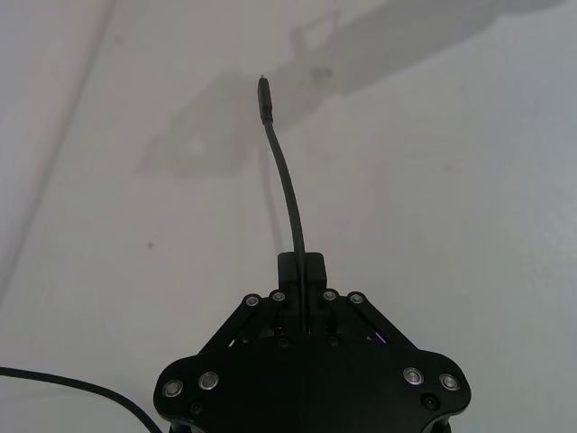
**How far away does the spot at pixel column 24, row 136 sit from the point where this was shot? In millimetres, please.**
400

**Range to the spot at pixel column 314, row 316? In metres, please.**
0.147

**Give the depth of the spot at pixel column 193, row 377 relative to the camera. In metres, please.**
0.105

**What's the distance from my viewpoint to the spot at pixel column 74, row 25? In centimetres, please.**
48.1

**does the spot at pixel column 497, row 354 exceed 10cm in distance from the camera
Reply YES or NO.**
YES

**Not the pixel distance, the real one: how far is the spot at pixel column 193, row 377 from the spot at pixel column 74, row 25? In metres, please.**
0.555

